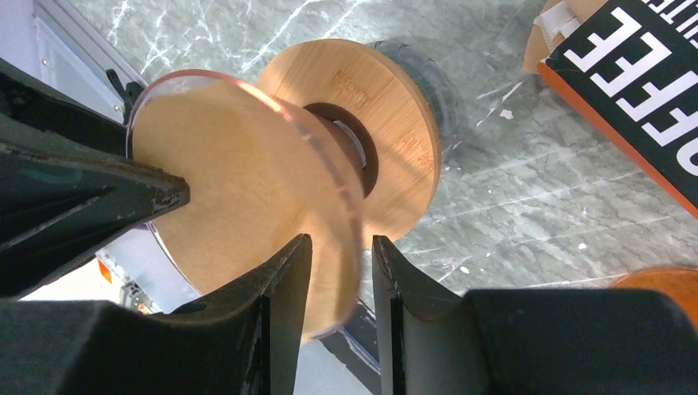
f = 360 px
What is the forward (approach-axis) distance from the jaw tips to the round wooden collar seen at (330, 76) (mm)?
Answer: The approach-axis offset between the TCP and the round wooden collar seen at (330, 76) is 77 millimetres.
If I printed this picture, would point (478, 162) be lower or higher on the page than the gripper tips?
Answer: In the picture, point (478, 162) appears higher than the gripper tips.
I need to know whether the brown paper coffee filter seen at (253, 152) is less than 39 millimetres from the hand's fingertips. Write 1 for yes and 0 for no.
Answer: 0
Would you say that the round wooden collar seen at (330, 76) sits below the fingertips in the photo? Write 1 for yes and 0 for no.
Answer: 0.
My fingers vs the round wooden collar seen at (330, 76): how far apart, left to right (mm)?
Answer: I need to move sideways to line up with the round wooden collar seen at (330, 76), and the move is 7 millimetres to the left.
